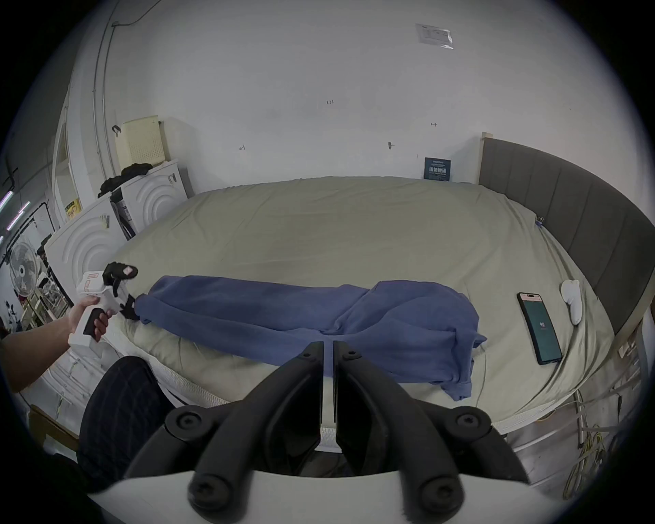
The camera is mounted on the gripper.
Operator: How far off is the surface at (288, 303) from whoever took this picture? No need to be exact.
Robot: 0.30 metres
Operator: How far off is the surface at (198, 291) from whoever took this picture? No need to be exact.
Robot: 0.32 metres
Operator: Seen from the camera, which is farther off, the surface at (265, 114) or the surface at (205, 287)?
Robot: the surface at (265, 114)
